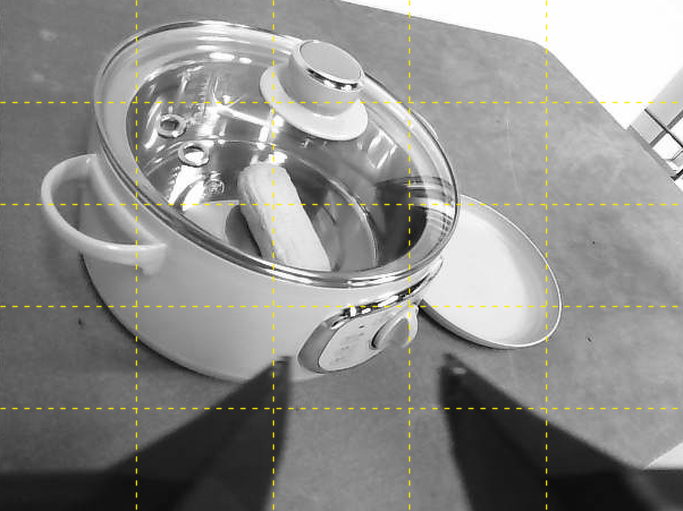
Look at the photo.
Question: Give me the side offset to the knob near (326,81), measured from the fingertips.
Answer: Left by 2.3 centimetres

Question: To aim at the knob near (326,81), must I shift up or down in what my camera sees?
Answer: Up

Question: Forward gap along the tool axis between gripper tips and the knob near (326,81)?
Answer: 19.4 centimetres

